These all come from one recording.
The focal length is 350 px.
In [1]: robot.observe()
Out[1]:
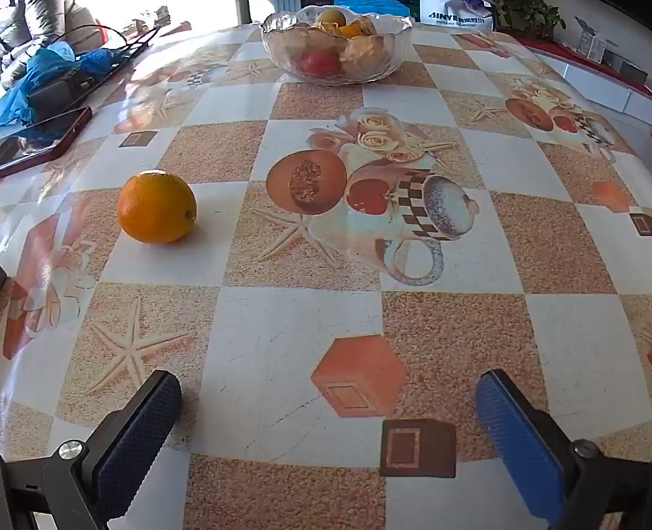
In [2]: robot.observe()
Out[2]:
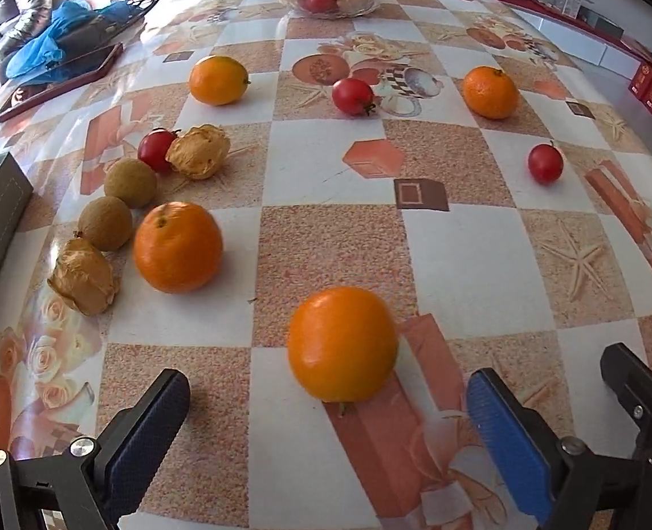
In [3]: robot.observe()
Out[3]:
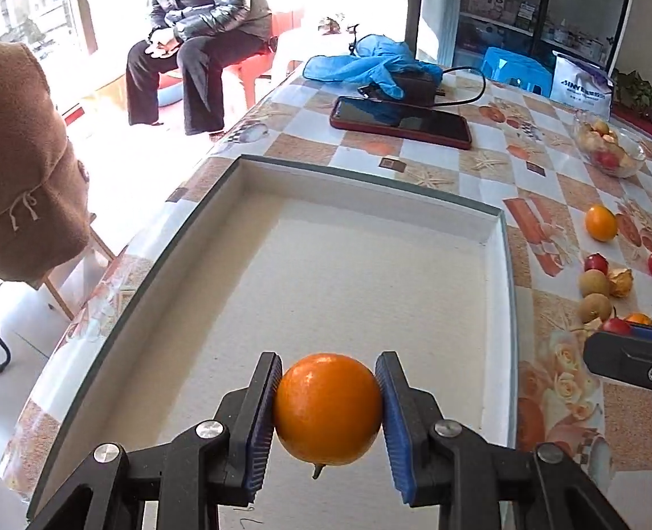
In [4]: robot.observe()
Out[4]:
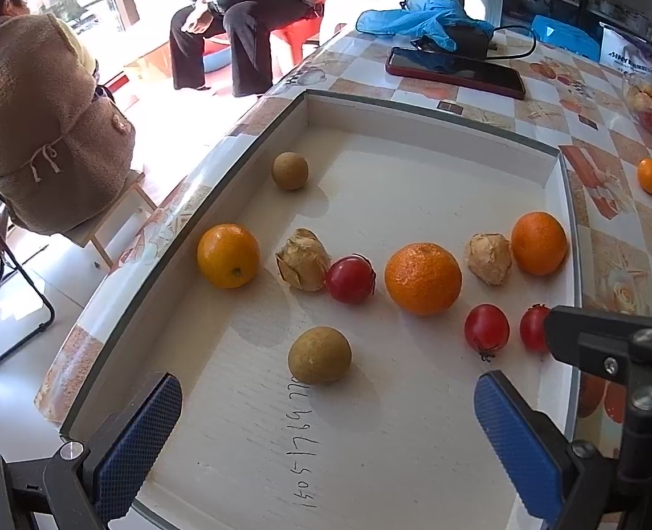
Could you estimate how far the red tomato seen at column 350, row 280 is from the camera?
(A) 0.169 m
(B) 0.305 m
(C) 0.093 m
(A)
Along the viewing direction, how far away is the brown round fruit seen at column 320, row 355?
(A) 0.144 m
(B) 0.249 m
(A)
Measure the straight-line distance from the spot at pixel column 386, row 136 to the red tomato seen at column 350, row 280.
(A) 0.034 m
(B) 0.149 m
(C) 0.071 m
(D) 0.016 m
(B)
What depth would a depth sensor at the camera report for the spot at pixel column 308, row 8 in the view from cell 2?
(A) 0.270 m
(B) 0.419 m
(A)
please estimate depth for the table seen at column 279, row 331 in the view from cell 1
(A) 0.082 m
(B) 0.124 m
(B)
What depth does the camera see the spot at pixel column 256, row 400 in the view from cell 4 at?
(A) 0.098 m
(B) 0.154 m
(B)
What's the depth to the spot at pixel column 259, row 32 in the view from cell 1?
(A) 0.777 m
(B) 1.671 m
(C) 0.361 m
(C)
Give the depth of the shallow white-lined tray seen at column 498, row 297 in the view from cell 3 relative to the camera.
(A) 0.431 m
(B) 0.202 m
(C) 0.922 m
(B)
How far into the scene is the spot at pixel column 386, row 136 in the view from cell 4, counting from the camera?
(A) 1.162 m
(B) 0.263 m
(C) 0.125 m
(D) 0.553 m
(B)
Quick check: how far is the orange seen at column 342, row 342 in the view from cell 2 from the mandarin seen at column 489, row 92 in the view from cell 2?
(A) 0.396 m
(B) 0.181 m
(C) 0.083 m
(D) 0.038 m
(B)
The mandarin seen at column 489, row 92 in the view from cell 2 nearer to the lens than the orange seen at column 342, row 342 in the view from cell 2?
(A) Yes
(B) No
(B)
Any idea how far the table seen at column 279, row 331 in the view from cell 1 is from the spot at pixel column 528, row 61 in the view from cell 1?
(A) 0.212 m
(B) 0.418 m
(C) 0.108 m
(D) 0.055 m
(B)
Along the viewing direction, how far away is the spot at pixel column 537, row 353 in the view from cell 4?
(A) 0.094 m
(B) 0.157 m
(B)
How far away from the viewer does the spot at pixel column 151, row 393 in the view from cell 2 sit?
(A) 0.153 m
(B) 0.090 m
(B)
